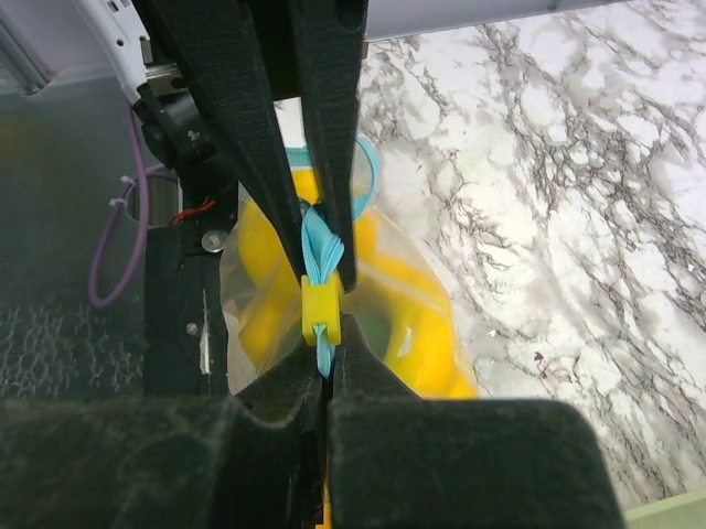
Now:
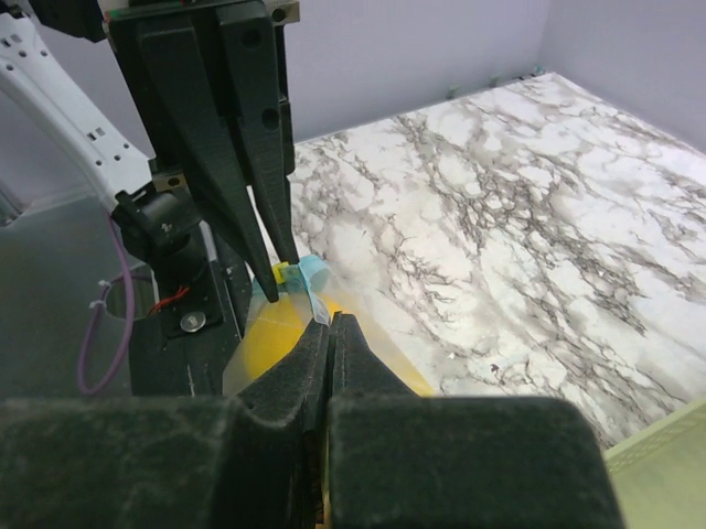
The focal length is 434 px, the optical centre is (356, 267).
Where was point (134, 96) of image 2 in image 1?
moved
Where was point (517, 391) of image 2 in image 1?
[556, 389]
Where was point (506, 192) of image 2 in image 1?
[597, 144]
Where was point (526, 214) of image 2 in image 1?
[616, 177]
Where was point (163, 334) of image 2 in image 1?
[183, 249]
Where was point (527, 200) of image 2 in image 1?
[621, 159]
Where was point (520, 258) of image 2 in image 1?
[596, 231]
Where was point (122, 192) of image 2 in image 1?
[146, 85]
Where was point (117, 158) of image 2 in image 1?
[141, 39]
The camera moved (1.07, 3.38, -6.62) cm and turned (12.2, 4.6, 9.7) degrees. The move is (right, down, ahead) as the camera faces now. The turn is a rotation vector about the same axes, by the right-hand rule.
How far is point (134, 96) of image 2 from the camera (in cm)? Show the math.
Same point in image 1: it moved, so can't triangulate
Depth by eye ≈ 18.2 cm
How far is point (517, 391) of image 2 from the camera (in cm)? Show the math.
Same point in image 1: (556, 389)
Lens distortion: small
Without the rotation = (556, 389) rotated by (-12.2, -4.6, -9.7) degrees = (555, 454)
Parallax in y = 454 - 391 = 63 px
Pixels from centre = 454 - 267 = 187 px
Depth = (focal length × move down - pixels from centre × move ahead) / parallax = (434 × 3.38 - 187 × (-6.62)) / 63 = (1466.92 - (-1237.94)) / 63 = 2704.86 / 63 = 42.9 cm
